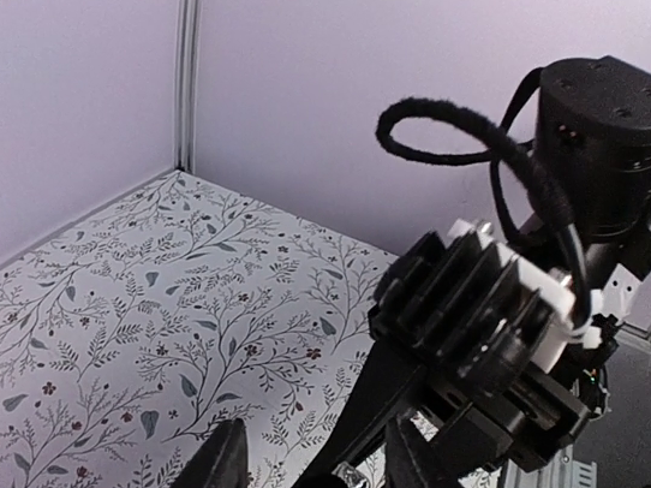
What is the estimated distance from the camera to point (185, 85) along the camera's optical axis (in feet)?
2.424

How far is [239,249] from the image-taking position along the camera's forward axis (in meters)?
0.622

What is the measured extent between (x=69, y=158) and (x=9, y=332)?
302 millimetres

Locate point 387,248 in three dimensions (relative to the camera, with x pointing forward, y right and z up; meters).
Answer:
(0.746, 0.114, -0.008)

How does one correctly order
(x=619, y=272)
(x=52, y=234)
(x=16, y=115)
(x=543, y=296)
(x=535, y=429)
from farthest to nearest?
(x=52, y=234) > (x=16, y=115) > (x=619, y=272) > (x=535, y=429) > (x=543, y=296)

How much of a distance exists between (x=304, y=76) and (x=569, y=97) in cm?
58.8

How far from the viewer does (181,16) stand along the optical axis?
656 millimetres

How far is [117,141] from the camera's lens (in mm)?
651

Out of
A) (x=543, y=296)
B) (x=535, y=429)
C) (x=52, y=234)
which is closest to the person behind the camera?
(x=543, y=296)

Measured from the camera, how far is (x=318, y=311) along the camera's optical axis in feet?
1.776

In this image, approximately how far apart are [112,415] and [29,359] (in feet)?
0.435

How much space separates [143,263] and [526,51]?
0.632 meters

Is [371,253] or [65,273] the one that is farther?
[371,253]

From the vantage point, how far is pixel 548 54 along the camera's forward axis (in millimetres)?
480

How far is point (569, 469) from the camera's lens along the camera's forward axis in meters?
0.379

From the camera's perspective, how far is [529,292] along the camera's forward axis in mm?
82

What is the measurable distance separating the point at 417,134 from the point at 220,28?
1.343ft

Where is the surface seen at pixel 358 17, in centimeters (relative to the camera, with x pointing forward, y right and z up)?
(56.7, 5.3, 35.0)

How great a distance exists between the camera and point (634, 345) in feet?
1.876

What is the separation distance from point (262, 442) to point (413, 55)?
55.4 cm

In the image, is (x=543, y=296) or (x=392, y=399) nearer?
(x=543, y=296)

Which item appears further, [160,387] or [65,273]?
[65,273]

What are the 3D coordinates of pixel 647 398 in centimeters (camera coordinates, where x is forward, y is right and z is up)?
(47.5, 50.7, -24.6)
